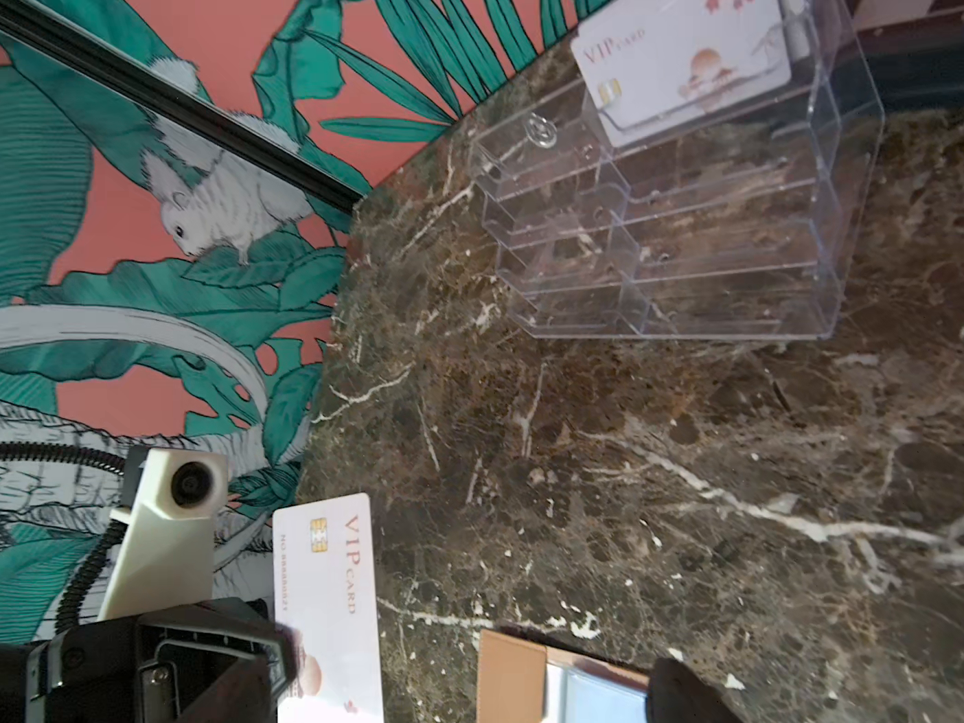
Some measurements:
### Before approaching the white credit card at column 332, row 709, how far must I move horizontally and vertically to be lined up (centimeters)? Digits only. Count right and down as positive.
(-4.1, 6.9)

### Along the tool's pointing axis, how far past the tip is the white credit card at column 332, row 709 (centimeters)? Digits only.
4.0

